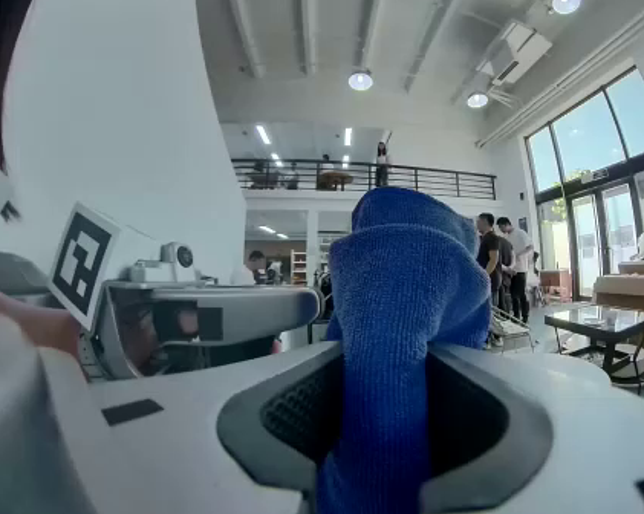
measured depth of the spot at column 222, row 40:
4.32 m.
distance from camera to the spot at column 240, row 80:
5.59 m.
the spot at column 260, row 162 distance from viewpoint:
6.06 m.
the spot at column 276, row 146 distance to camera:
7.80 m.
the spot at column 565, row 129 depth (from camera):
2.80 m.
